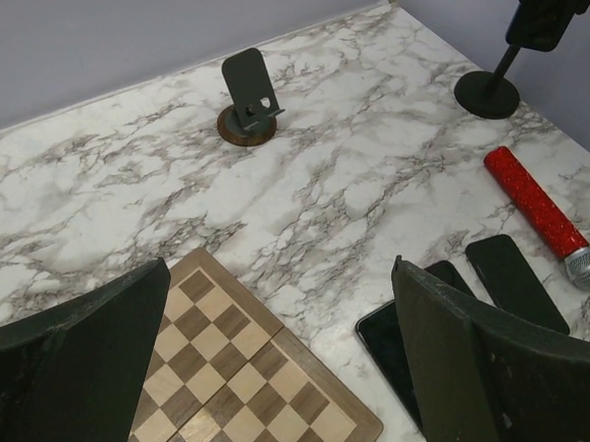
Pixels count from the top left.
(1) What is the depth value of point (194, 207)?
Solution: About 54.7 centimeters.
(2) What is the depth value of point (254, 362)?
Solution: About 41.9 centimeters.
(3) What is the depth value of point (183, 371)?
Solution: About 40.9 centimeters.
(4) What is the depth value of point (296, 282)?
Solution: About 49.7 centimeters.
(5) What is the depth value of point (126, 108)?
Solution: About 63.9 centimeters.
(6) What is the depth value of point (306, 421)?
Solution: About 39.3 centimeters.
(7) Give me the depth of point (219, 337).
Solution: About 43.0 centimeters.
